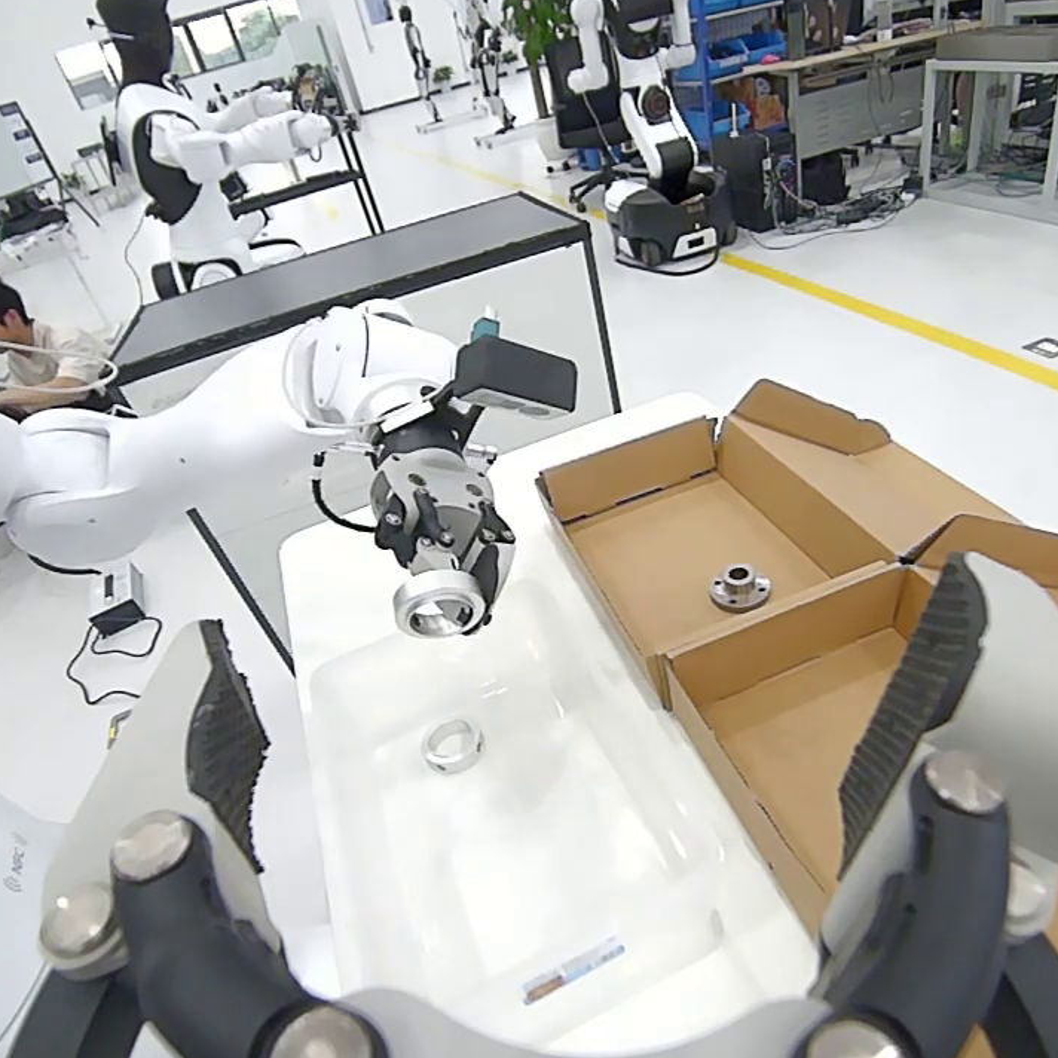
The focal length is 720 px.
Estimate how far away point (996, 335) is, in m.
2.565
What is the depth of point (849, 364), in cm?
260.4
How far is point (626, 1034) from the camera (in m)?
0.406
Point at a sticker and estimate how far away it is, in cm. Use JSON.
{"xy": [609, 951], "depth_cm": 44.5}
